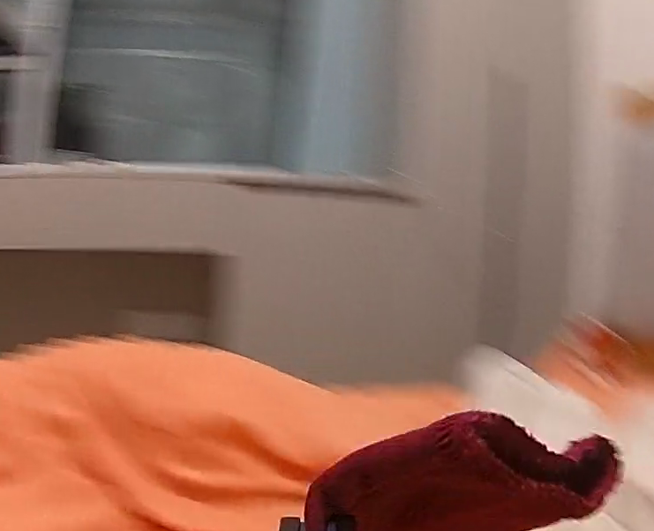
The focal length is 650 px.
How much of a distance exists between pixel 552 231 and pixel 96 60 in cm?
183.1

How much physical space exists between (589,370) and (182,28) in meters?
2.101

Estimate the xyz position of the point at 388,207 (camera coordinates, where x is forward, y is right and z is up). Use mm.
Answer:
(1721, 161, 153)

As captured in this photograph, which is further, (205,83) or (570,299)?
(205,83)

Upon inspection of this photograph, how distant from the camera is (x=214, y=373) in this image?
0.714 metres

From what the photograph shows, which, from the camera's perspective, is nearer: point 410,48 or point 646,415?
point 646,415

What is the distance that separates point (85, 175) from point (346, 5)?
43.39 inches

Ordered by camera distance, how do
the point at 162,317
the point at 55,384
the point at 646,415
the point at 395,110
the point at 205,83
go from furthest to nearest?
the point at 205,83 → the point at 395,110 → the point at 162,317 → the point at 55,384 → the point at 646,415

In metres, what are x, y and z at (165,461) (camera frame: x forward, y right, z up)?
(0.650, -0.170, -0.202)

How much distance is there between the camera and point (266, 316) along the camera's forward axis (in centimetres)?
166.9

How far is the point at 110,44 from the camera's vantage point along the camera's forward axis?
8.079 ft

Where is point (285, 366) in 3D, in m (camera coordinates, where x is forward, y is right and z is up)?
(1.683, -0.107, -0.260)

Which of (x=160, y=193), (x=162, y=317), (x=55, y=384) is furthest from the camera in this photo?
(x=162, y=317)

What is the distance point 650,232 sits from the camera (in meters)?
1.203

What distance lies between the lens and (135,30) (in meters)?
2.486

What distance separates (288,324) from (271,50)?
1.390 metres

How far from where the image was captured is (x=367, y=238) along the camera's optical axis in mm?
1713

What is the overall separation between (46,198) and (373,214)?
84.1 cm

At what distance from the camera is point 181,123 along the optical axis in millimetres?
2531

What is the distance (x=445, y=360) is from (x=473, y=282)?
0.743ft

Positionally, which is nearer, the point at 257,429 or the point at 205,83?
the point at 257,429

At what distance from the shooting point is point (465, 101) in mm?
1759

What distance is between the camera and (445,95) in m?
1.747
